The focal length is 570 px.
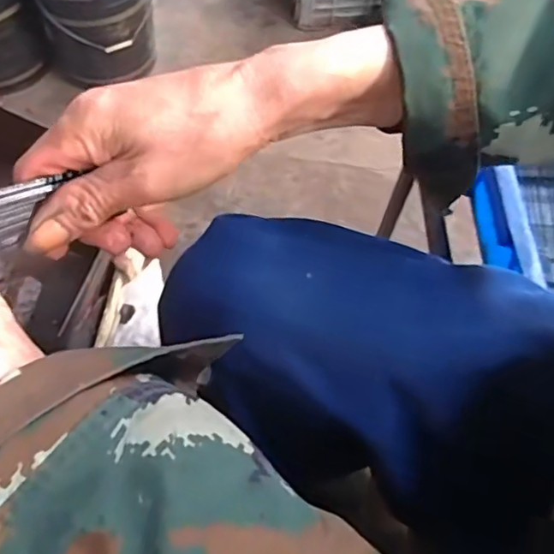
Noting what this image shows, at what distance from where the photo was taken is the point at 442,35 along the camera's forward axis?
260 millimetres

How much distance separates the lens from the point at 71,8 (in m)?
1.498

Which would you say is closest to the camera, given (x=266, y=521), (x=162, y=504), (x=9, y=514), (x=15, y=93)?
(x=9, y=514)

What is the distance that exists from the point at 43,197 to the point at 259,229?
14.0cm

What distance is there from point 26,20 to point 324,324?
5.735ft

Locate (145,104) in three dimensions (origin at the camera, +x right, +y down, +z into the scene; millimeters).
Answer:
(-57, -76, 238)

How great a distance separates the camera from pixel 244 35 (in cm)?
195.0

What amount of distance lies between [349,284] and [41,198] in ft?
0.604

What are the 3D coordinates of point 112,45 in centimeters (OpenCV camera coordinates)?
(-51.1, -72.1, 166.1)

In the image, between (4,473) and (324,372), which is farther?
(324,372)

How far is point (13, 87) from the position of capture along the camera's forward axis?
173.2 cm

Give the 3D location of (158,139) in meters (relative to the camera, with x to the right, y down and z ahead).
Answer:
(-0.051, -0.060, 0.238)

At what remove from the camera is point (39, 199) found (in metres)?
0.250

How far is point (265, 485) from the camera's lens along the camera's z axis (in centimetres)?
24.9

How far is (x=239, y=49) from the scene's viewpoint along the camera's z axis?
1950mm

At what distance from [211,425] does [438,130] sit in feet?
0.562

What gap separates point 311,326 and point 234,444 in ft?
0.307

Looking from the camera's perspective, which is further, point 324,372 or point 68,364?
point 324,372

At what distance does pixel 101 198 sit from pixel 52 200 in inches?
0.92

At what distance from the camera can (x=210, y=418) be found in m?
0.263

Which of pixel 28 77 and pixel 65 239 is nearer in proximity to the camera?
pixel 65 239

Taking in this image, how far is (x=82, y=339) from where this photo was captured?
0.509 m

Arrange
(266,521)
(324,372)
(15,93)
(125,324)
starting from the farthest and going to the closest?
(15,93)
(125,324)
(324,372)
(266,521)
